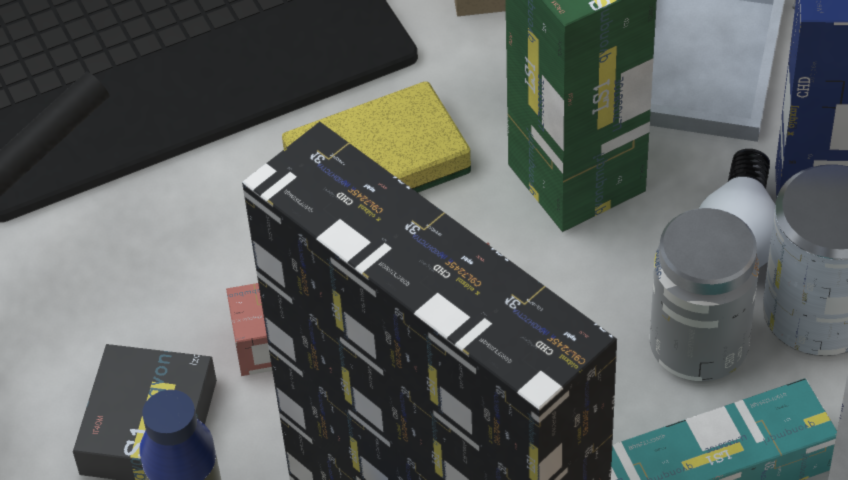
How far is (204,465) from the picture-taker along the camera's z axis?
1.345 meters

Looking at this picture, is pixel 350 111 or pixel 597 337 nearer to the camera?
pixel 597 337

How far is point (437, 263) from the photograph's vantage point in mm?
1153

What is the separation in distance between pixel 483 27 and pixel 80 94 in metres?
0.342

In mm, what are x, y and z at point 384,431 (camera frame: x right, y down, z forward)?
(-21, 104, 1258)

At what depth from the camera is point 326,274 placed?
1.185 m

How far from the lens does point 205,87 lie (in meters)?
1.625

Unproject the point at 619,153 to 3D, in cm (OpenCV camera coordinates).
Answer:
(12.8, -5.7, 151.6)

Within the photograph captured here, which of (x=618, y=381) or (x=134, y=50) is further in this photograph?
(x=134, y=50)

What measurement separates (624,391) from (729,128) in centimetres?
22.5

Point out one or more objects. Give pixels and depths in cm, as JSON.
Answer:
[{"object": "bottle", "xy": [176, 440], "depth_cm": 132.2}]

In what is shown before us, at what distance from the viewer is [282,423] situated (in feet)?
4.485

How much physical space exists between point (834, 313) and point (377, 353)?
1.203 ft

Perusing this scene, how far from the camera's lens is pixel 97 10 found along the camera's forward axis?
1674 millimetres

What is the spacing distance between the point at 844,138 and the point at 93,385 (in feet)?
1.656

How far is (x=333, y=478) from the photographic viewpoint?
1361mm

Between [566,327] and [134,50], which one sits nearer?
[566,327]

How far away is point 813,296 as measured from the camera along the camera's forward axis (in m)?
1.427
